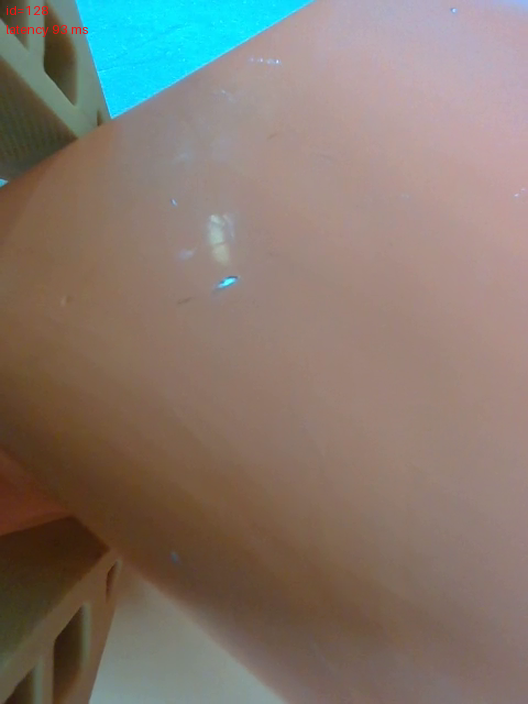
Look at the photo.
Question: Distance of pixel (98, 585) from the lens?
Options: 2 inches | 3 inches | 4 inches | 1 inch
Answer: 3 inches

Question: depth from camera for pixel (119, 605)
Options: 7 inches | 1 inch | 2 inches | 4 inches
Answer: 4 inches

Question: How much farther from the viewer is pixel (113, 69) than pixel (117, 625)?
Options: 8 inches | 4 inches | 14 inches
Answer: 4 inches

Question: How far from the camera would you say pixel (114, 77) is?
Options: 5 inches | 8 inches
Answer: 8 inches

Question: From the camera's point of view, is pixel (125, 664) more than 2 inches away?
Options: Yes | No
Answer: Yes

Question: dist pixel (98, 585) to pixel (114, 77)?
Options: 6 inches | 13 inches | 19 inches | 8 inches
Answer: 8 inches

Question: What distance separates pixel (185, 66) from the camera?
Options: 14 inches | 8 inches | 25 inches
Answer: 8 inches

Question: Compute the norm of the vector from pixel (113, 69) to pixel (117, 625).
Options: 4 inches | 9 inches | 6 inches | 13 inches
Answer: 9 inches

